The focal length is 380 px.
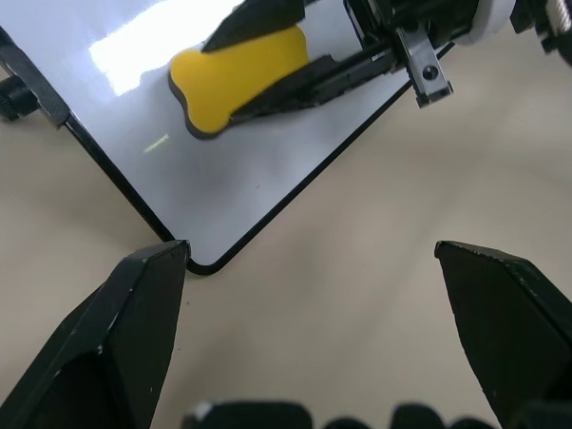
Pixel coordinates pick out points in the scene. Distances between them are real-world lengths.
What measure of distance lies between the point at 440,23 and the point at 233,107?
9.4 cm

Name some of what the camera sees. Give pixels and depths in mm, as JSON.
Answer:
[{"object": "eraser", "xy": [238, 77], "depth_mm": 170}]

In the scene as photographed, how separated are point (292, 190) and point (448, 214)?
10.0 centimetres

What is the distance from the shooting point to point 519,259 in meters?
0.078

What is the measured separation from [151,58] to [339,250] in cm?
13.2

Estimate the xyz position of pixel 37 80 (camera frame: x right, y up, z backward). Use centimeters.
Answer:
(-8.7, 4.7, -12.9)

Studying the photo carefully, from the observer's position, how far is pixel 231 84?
0.169 m

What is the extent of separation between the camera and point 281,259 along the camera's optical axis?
0.200m

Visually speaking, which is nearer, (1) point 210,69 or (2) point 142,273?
(2) point 142,273

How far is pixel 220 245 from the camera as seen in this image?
18.8cm

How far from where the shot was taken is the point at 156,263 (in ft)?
0.259

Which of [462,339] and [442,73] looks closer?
[462,339]

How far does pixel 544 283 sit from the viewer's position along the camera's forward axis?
0.071m

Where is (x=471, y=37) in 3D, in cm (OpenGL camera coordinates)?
(8.1, 7.7, -16.4)

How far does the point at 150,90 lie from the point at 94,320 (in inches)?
4.96

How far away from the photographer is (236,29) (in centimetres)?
16.0

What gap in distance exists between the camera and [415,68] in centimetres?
15.3
